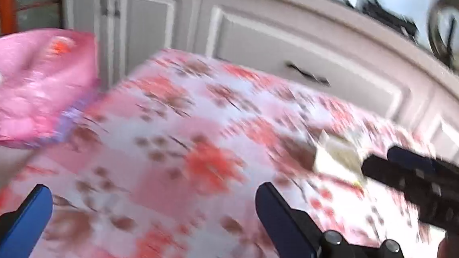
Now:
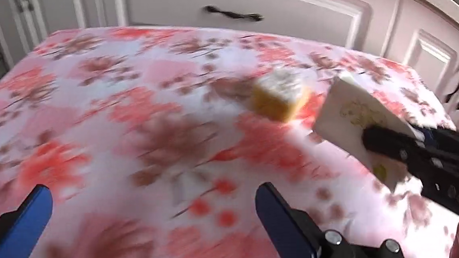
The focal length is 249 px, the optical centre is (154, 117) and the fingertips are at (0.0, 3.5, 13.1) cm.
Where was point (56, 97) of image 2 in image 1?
[195, 109]
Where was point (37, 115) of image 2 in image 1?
[183, 120]
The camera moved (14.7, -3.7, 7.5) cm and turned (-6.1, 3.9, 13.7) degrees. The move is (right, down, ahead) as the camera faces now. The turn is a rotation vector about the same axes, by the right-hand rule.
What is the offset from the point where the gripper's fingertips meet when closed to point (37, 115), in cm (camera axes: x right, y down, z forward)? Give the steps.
In image 1: (183, 120)
Lens distortion: too large to triangulate
Depth ≈ 26.3 cm
Right of the camera ≈ -13.5 cm
Down from the camera ≈ -0.2 cm
Offset = (right, down, depth) - fingertips = (-13.5, -0.2, 26.3) - (0.0, 3.5, 13.1) = (-13.5, -3.7, 13.2) cm
Is that point where the fingertips would close? no
